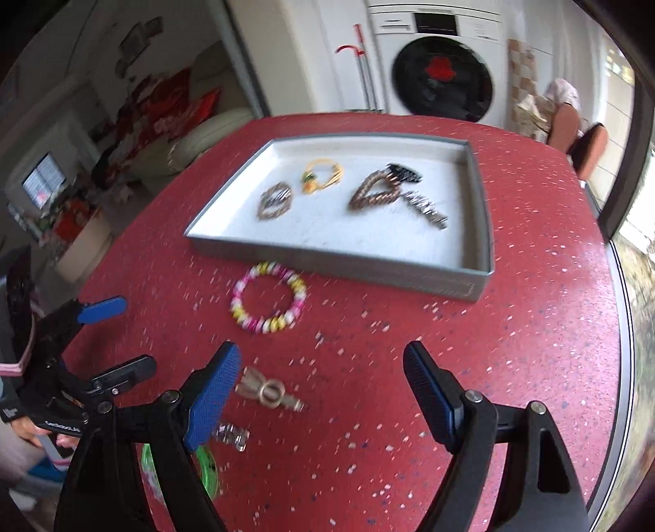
Which one is closer to the lens, the point at column 400, row 111 or the point at column 148, row 163, in this image?
The point at column 400, row 111.
Measure how much further back the point at column 260, row 116 is relative to the point at column 360, row 431. (in mm)
~977 mm.
How far does the point at column 294, row 107 lie from the point of view of this shot? (in mm)
~1003 mm.
